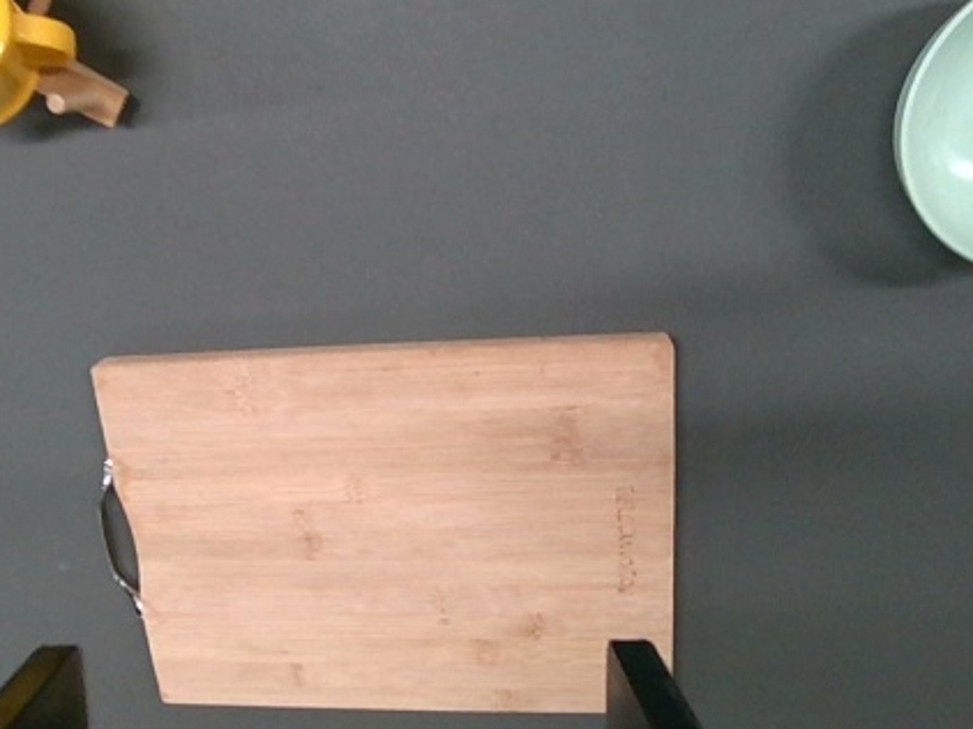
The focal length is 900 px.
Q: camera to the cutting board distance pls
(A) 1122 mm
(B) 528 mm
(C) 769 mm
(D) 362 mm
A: (B)
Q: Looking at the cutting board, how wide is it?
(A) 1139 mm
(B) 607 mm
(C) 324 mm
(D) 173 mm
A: (C)
